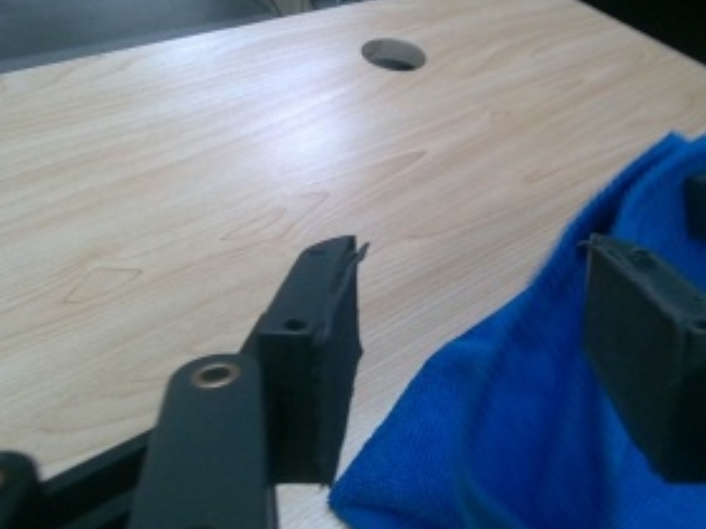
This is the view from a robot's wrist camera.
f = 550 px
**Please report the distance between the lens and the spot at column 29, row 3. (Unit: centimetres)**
about 155.9 centimetres

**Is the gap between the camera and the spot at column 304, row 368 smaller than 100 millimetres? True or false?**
true

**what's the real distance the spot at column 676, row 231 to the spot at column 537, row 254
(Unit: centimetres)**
about 13.1 centimetres

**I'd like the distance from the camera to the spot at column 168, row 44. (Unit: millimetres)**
about 385 millimetres

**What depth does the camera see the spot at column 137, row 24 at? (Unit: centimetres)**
about 155.2 centimetres

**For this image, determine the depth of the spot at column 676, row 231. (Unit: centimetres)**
about 14.7 centimetres

